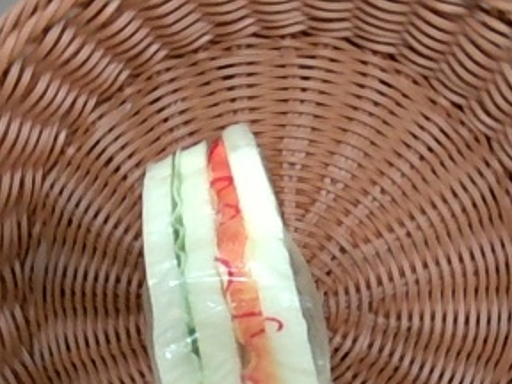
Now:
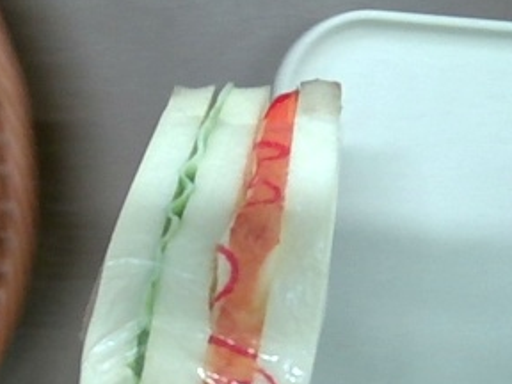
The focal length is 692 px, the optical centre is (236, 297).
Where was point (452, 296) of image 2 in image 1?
out of view
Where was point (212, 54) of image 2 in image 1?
out of view
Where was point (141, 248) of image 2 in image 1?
moved
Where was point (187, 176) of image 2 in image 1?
moved
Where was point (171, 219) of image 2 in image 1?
moved
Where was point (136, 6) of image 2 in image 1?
out of view
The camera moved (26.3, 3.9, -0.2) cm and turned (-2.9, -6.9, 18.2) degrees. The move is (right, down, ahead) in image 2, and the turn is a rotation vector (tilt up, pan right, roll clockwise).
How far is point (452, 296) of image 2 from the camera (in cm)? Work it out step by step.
Same point in image 1: out of view, so can't triangulate
Depth by eye ~ 29.4 cm
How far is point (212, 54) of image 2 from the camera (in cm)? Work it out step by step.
Same point in image 1: out of view, so can't triangulate
Depth by eye ~ 27.7 cm
